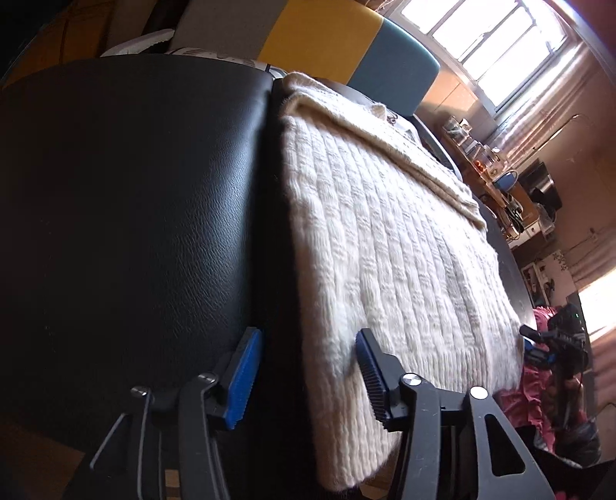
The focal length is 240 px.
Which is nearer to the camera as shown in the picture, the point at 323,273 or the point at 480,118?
the point at 323,273

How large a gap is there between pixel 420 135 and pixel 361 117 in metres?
0.824

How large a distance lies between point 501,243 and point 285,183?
0.707 meters

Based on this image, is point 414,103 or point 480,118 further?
point 480,118

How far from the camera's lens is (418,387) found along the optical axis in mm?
71

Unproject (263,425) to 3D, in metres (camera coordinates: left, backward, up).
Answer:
(0.021, -0.094, -0.074)

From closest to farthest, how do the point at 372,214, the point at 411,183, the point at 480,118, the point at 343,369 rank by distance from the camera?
1. the point at 343,369
2. the point at 372,214
3. the point at 411,183
4. the point at 480,118

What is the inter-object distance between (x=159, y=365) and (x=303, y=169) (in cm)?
15.9

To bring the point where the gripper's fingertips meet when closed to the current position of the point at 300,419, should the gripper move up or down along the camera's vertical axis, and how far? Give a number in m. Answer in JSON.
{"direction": "down", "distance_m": 0.041}

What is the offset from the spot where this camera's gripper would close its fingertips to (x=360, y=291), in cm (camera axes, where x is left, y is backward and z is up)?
(-3.3, -1.2, 2.1)

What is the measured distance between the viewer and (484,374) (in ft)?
0.507

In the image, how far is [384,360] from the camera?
9.1cm

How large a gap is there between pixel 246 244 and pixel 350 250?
66 millimetres

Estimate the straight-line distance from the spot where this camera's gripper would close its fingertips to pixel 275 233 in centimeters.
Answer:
6.5

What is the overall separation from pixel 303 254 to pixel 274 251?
0.021 meters

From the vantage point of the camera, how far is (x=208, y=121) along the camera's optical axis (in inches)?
7.05

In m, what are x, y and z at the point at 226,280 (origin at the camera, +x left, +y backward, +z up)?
(0.043, -0.122, -0.006)

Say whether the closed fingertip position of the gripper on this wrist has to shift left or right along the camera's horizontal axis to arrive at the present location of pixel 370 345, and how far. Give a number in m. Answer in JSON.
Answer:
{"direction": "right", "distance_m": 0.029}

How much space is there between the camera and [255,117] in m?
0.219

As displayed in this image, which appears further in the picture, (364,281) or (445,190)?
(445,190)

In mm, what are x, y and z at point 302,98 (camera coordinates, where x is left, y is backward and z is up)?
(5, -214, 190)

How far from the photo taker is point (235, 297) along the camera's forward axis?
0.121m

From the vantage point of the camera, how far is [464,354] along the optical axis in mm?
160

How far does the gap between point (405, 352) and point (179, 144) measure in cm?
22.7

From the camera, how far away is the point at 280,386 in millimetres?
109

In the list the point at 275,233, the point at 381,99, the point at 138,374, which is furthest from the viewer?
the point at 381,99

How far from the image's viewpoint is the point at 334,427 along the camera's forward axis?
95 mm
